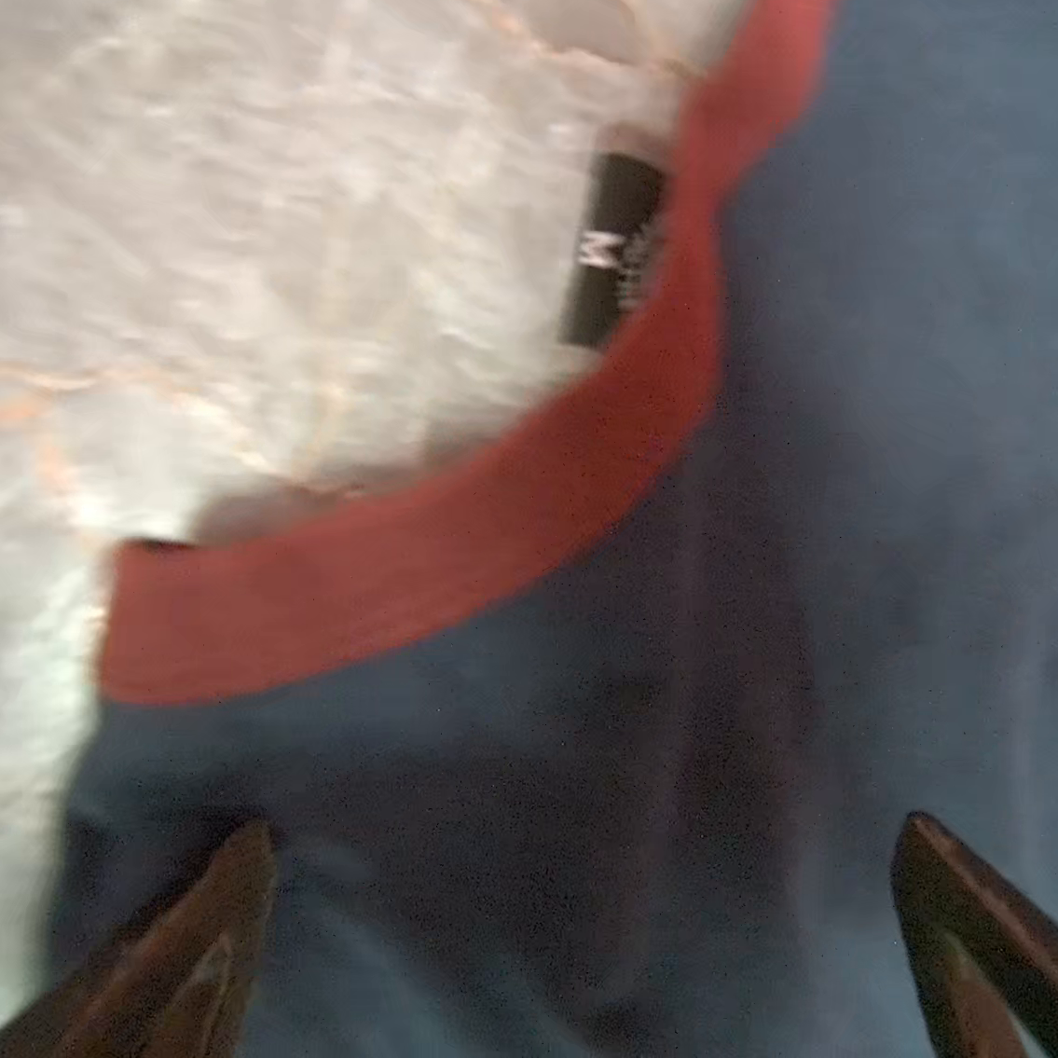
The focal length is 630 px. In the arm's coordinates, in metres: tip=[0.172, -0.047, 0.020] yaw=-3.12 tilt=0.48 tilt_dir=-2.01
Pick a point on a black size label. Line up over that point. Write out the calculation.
Black size label: at (615, 251)
Spot straight below the gripper: (558, 803)
Gap right in the image: about 0.010 m
Gap up in the image: about 0.090 m
Image right, in the arm's axes = (cos(yaw), sin(yaw)) = (cos(-3.12), sin(-3.12)) = (-1.000, -0.022)
Image up, in the arm's axes = (-sin(yaw), cos(yaw)) = (0.022, -1.000)
Move = gap right * image right + gap up * image up = 0.010 * (-1.000, -0.022) + 0.090 * (0.022, -1.000) = (-0.008, -0.090) m
Target = tip + move = (0.172, -0.047) + (-0.008, -0.090) = (0.164, -0.137) m
Length of the move = sqrt((-0.008)^2 + (-0.090)^2) = 0.090 m
Already lined up (within 0.02 m)? 0.090 >= 0.02, so no
